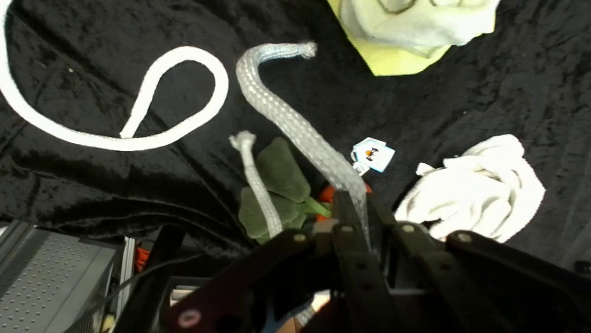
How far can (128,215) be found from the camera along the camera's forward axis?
396 mm

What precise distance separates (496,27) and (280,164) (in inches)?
11.55

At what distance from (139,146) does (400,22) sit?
298mm

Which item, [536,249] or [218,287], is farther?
[536,249]

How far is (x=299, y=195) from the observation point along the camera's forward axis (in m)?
0.387

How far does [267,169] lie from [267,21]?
0.163 meters

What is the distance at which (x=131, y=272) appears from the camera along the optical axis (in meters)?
1.247

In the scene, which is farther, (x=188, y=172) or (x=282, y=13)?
(x=188, y=172)

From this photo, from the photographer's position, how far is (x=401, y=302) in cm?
9.2

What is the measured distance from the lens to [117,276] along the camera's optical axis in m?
1.240

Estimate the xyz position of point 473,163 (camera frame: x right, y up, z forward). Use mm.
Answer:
(216, 6, 414)

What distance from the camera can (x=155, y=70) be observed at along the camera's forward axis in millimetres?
360

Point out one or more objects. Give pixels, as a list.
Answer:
- white rope [295, 129]

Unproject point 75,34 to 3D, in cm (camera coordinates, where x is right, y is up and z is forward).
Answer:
(-22.4, 13.5, 34.3)

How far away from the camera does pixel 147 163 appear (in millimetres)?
400

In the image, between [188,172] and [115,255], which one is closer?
[188,172]

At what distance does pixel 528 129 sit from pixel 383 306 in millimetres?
468

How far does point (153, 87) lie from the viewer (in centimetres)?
36.5
